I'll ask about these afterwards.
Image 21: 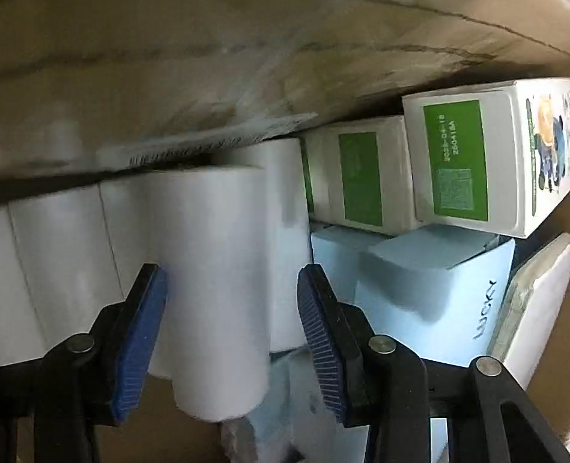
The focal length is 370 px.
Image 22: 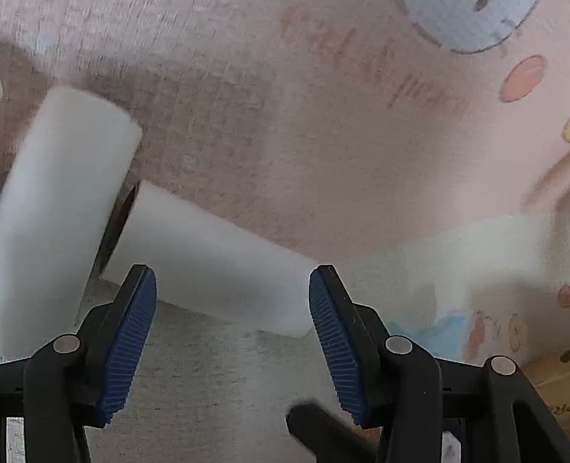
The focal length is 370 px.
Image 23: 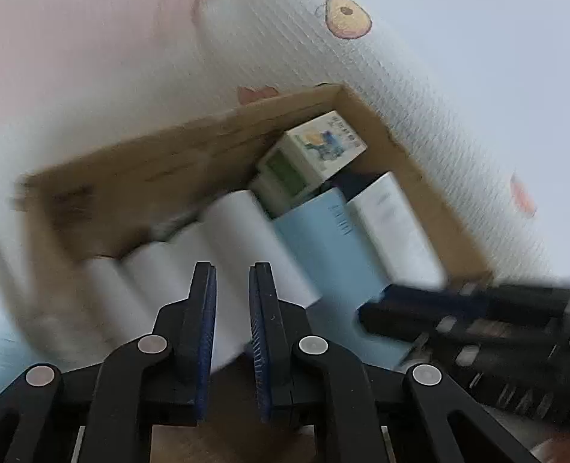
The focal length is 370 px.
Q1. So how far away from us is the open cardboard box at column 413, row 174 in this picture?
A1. Looks like 29.2 cm.

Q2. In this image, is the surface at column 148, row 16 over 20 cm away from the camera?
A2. Yes

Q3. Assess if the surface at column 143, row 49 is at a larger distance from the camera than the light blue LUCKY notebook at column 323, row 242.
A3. Yes

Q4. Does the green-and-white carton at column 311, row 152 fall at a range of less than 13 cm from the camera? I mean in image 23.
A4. No

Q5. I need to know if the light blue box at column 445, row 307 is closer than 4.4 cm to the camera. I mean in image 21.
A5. No

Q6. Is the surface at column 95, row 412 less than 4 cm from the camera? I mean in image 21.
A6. No

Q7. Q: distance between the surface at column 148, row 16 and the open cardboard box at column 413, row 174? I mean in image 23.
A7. The distance is about 36.1 cm.

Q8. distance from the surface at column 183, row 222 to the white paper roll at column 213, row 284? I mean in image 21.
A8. Roughly 2.4 cm in a straight line.

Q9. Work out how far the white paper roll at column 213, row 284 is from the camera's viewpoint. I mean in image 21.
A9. It's about 12.4 cm away.

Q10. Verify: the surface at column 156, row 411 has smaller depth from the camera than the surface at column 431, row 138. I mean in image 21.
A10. No

